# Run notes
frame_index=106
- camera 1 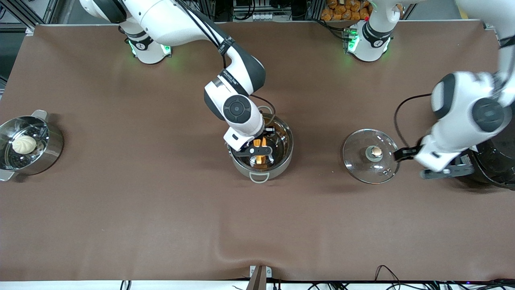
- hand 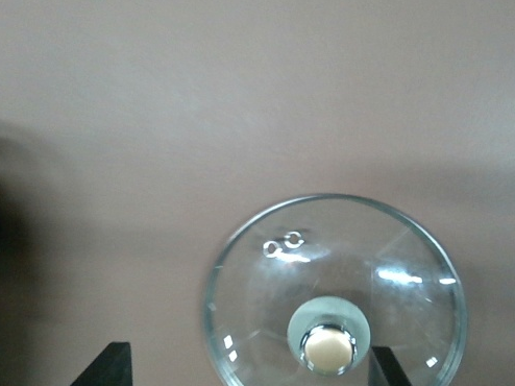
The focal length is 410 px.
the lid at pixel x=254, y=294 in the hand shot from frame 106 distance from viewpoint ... 38.0 cm
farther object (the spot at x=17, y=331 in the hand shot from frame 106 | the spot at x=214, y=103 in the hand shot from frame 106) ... The spot at x=17, y=331 in the hand shot from frame 106
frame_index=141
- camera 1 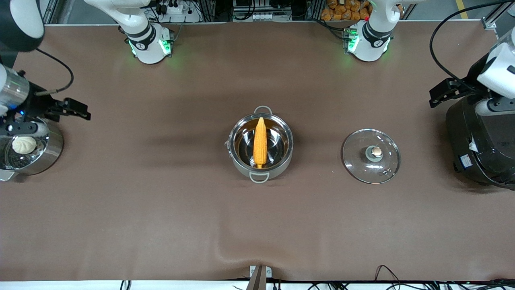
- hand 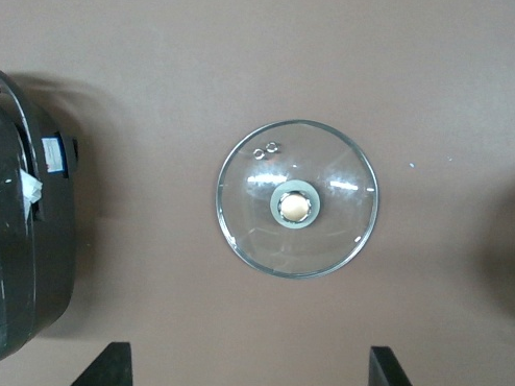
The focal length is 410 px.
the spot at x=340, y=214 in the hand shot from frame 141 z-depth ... 60.0 cm
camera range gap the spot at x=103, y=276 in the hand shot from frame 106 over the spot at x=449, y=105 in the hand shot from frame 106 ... 6.5 cm
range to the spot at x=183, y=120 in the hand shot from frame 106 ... 37.3 cm
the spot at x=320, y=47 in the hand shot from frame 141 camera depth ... 57.6 cm
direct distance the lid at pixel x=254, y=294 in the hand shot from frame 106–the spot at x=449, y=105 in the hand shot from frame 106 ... 24.1 cm
